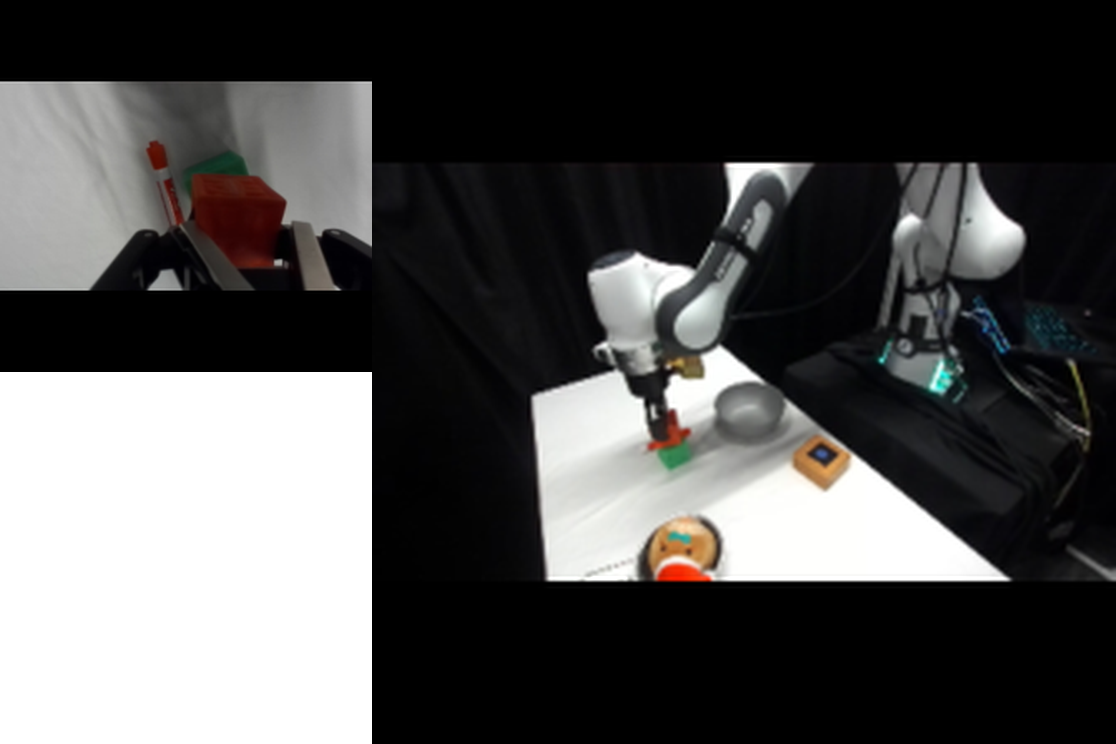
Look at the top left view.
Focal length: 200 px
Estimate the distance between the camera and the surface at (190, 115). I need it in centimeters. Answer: 20.3
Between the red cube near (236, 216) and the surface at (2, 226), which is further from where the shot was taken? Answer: surface at (2, 226)
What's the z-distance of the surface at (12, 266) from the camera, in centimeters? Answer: 25.5
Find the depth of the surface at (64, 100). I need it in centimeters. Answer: 20.0
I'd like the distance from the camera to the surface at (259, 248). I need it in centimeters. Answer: 11.9
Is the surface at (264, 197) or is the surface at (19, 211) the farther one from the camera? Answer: surface at (19, 211)
